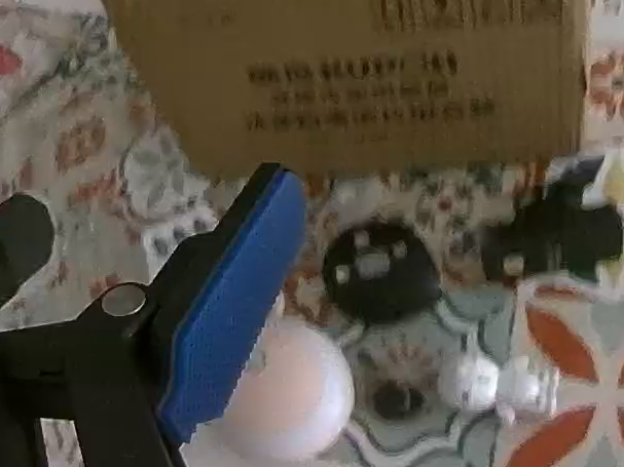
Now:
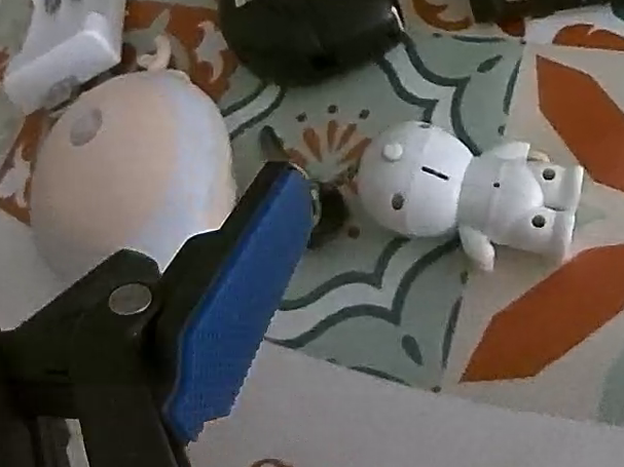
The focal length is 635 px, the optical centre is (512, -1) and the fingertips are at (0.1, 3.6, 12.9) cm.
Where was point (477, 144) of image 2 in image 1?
[498, 358]
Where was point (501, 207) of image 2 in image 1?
[518, 394]
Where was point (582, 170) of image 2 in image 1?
[558, 370]
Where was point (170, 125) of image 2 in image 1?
[314, 363]
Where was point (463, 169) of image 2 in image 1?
[496, 376]
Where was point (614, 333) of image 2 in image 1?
[579, 453]
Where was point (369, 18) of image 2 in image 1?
[423, 286]
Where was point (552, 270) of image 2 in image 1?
[544, 423]
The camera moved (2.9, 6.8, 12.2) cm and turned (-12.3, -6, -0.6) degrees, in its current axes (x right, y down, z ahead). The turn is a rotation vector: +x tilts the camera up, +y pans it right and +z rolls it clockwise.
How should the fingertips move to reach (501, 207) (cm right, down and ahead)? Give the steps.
Match in image 1: (518, 394)
Lens distortion: noticeable, but triangulation still works here
Corrected for the turn = (518, 394) rotated by (12.3, 6, 0.6) degrees = (578, 227)
Shift in x = 578 - 501 = 77 px
Pixels from centre = 578 - 512 = 66 px
Depth = (focal length * move right - pixels from centre * move ahead) / shift = (635 * 2.9 - 66 * 12.2) / 77 = (1841.5 - 805.2) / 77 = 1036.3 / 77 = 13.5 cm
Right of the camera ~ -0.2 cm
Down from the camera ~ 4.6 cm
From the fingertips = (right, down, depth) - fingertips = (-0.2, 4.6, 13.5) - (0.1, 3.6, 12.9) = (-0.3, 1.0, 0.6) cm
Would closing now pinch that exact spot? maybe
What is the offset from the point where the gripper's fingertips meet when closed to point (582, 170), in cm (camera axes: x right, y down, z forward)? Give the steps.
Match in image 1: (558, 370)
Lens distortion: too large to triangulate
Depth by eye ~ 14.1 cm
Right of the camera = (x - centre x) * depth / focal length = (582 - 512) * 14.1 / 635 = 1.6 cm
Down from the camera = (y - centre y) * depth / focal length = (170 - (-1)) * 14.1 / 635 = 3.8 cm
From the fingertips = (right, down, depth) - fingertips = (1.6, 3.8, 14.1) - (0.1, 3.6, 12.9) = (1.5, 0.2, 1.2) cm
Would closing now pinch that exact spot? maybe
